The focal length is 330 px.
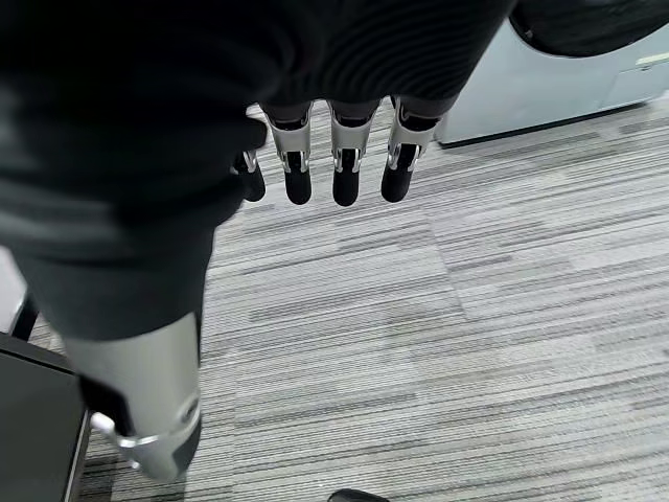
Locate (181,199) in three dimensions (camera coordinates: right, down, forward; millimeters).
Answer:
(-23, -12, 55)

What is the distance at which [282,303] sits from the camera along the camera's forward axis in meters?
0.702

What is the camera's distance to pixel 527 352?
56.0 cm

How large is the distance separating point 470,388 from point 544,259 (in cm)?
30.0

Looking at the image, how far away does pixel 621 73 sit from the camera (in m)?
0.739

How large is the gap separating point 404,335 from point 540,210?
1.339 feet

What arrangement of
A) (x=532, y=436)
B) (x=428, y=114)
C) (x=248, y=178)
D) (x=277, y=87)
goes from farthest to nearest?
(x=532, y=436) → (x=248, y=178) → (x=428, y=114) → (x=277, y=87)

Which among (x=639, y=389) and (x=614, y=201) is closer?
(x=639, y=389)

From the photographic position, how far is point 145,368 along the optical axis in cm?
6.5

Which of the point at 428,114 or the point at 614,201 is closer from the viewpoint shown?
the point at 428,114

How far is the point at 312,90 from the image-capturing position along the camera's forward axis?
78 mm

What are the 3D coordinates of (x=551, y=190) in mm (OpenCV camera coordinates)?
(509, -169, 723)

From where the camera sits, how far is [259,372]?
2.076 ft

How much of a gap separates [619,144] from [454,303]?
575 mm

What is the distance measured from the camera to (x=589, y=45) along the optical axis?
0.678m

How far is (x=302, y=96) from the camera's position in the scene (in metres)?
0.081

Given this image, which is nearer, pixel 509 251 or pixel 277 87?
pixel 277 87

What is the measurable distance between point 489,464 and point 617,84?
89.0cm

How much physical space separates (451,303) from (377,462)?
0.308 meters

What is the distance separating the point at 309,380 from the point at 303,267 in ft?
0.817

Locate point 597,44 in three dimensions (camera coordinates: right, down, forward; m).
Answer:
(0.581, -0.467, 0.678)

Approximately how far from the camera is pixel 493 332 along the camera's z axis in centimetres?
58.9

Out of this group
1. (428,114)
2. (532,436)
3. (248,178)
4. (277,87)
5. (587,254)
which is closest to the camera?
(277,87)
